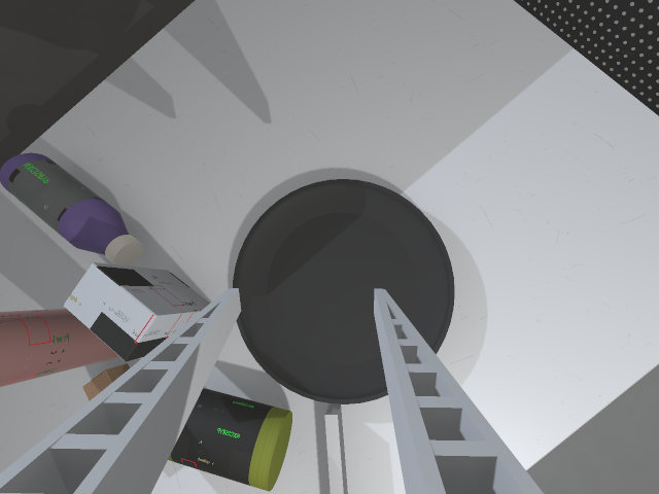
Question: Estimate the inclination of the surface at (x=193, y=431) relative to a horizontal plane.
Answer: 17 degrees

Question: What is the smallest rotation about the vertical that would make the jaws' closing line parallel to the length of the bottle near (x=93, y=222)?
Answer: 34 degrees

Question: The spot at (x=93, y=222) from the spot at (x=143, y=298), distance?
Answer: 12.0 cm

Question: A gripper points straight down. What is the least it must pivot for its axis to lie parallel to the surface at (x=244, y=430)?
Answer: 53 degrees

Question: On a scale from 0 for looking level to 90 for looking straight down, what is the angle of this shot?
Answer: 78 degrees

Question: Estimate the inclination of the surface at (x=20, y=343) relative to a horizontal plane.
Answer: 90 degrees

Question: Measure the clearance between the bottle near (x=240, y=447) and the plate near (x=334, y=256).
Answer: 1.4 cm

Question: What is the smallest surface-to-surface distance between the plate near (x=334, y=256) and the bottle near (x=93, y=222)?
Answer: 10.0 cm

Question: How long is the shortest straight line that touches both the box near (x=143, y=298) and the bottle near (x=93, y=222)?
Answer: 2.8 cm

